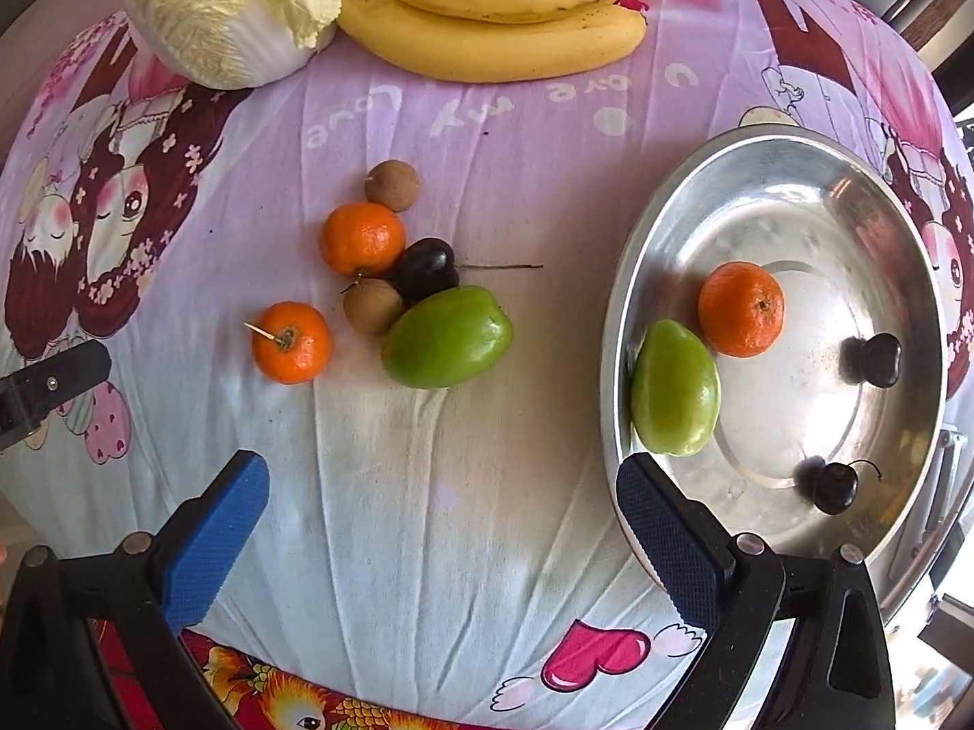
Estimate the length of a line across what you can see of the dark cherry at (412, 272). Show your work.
Real size ≈ 2.9 cm
Edge pixels: (389, 282), (454, 256)
Size in the image = √((454 - 389)² + (282 - 256)²) = 70 px
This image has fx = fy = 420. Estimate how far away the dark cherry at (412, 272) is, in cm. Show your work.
Distance from the camera = focal length × real size / size in the image = 420 × 2.9 / 70 = 17.4 cm
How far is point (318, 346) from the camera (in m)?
0.176
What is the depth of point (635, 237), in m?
0.142
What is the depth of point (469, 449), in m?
0.177
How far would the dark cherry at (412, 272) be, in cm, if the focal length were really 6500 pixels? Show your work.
Distance from the camera = focal length × real size / size in the image = 6500 × 2.9 / 70 = 269.3 cm
